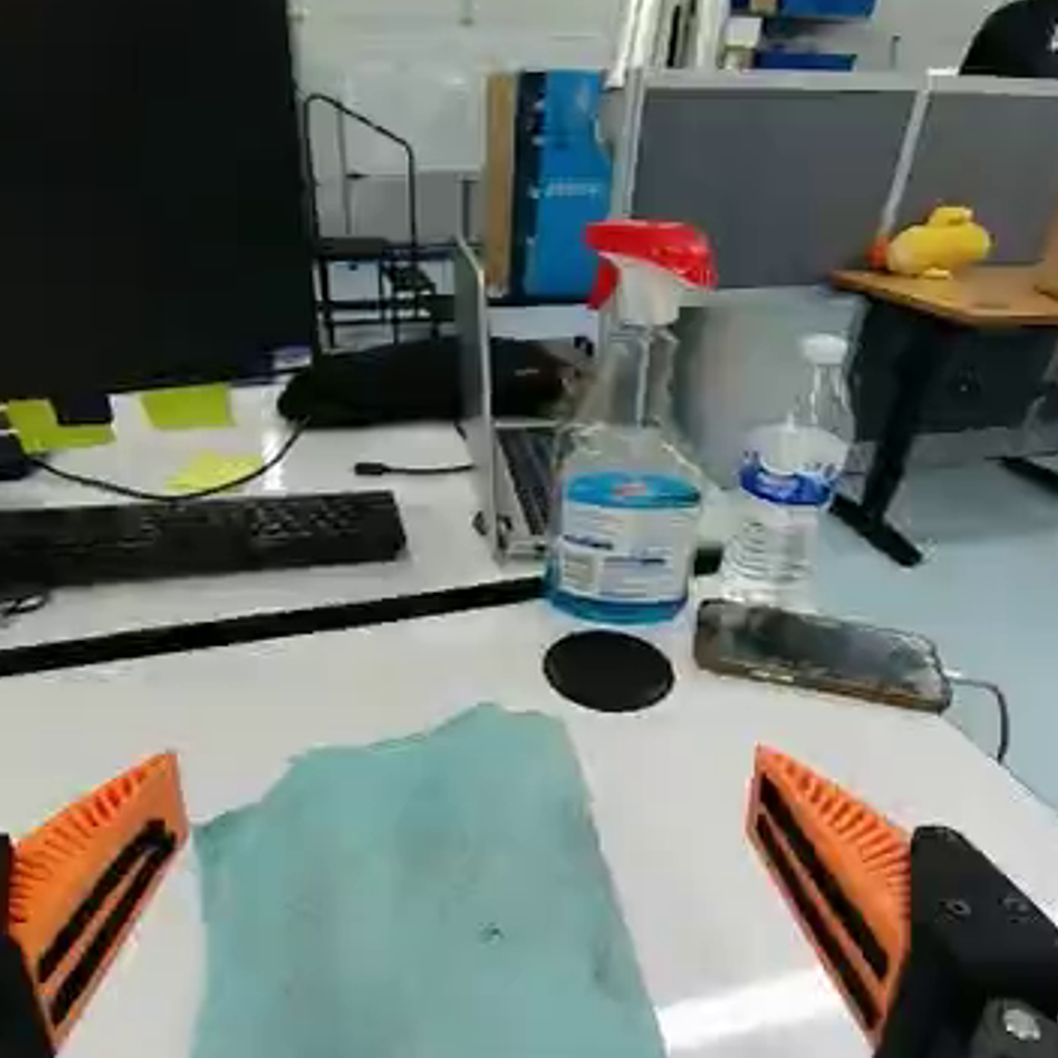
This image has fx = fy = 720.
Prompt: Give the depth of the spray bottle relative to the camera. Measure in centimeters. Format: JSON
Response: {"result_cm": 49.1}

Prompt: Jaw opening for the black disc at (599,668), in centimeters? Format: JSON
Response: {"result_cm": 8.7}

Prompt: what is distance of the black disc at (599,668) to the camera
Measure in centimeters. Format: JSON
Response: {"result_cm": 49.9}

Prompt: Which one is less deep in the scene, the green towel or the phone at (785,647)? Format: JSON
Response: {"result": "green towel"}

